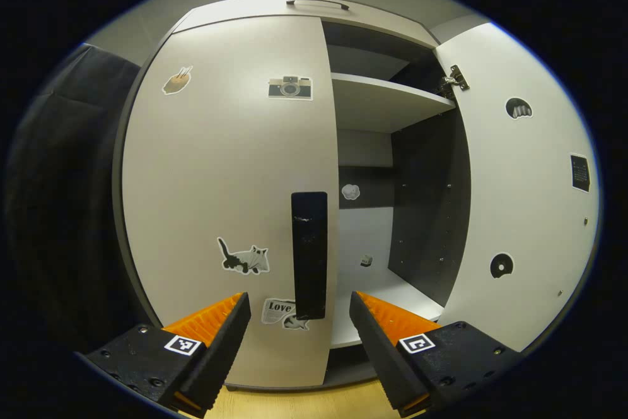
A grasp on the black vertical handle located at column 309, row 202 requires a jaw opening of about 28 millimeters.
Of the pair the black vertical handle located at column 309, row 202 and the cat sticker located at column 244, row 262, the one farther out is the cat sticker.
